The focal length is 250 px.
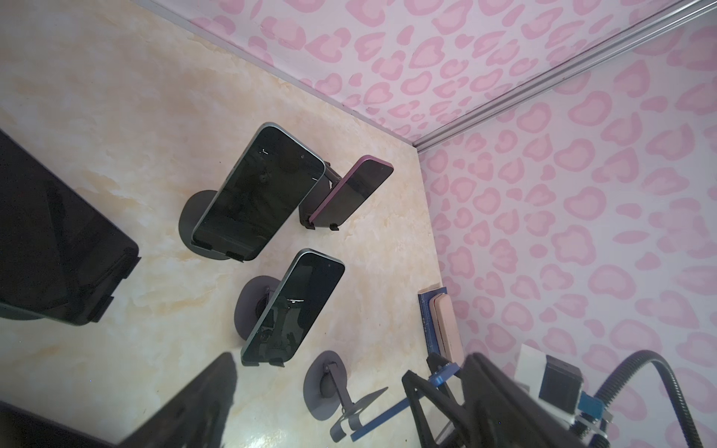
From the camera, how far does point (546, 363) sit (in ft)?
0.705

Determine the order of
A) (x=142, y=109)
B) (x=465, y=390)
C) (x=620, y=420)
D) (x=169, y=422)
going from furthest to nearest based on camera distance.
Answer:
(x=620, y=420), (x=142, y=109), (x=465, y=390), (x=169, y=422)

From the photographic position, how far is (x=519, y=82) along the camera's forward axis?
633 millimetres

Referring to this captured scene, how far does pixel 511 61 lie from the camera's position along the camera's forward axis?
560 millimetres

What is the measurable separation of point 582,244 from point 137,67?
87.4cm

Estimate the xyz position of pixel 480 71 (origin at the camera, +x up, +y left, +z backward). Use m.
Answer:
(0.330, -0.306, -0.578)

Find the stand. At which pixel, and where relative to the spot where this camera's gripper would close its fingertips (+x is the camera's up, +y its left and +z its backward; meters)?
(328, 382), offset (-0.173, 0.031, -0.285)

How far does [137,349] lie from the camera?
0.245 m

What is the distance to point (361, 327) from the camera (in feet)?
1.525

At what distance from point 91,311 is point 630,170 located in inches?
35.07

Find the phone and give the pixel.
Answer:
[392, 412]

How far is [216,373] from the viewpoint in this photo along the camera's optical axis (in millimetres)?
80

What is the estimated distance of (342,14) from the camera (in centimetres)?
40.4

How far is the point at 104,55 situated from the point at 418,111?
62.1 cm

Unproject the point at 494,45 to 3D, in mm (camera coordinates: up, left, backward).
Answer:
(343, -301, -514)

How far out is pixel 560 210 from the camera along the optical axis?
0.610 m

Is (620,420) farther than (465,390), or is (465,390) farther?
(620,420)

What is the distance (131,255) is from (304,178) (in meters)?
0.171

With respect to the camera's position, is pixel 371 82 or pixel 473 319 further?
pixel 473 319
